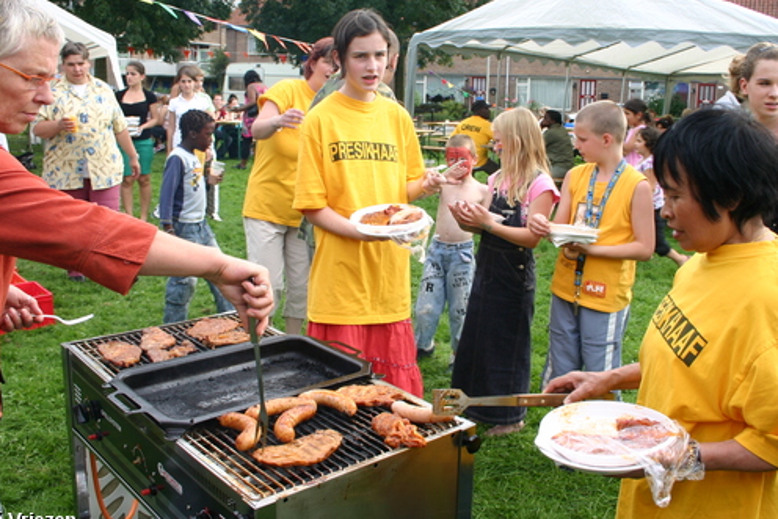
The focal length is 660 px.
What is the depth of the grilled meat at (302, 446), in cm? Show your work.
Edges: (259, 462), (342, 438)
True size ~ 24.8 cm
Size in the image = sqrt((342 - 259)**2 + (462 - 438)**2) = 86 px
Distance = focal length * true size / size in the image = 660 * 24.8 / 86 = 190.3 cm
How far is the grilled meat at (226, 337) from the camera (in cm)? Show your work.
Edges: (205, 343), (248, 334)
True size ~ 17.9 cm
Size in the image = sqrt((248 - 205)**2 + (343 - 334)**2) = 44 px
Distance = focal length * true size / size in the image = 660 * 17.9 / 44 = 268.5 cm
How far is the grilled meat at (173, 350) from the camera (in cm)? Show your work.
Edges: (146, 355), (193, 343)
True size ~ 19.3 cm
Size in the image = sqrt((193 - 146)**2 + (355 - 343)**2) = 49 px
Distance = focal length * true size / size in the image = 660 * 19.3 / 49 = 260.0 cm
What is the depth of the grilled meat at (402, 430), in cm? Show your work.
Edges: (371, 421), (426, 444)
True size ~ 17.8 cm
Size in the image = sqrt((426 - 371)**2 + (444 - 421)**2) = 60 px
Distance = focal length * true size / size in the image = 660 * 17.8 / 60 = 195.8 cm
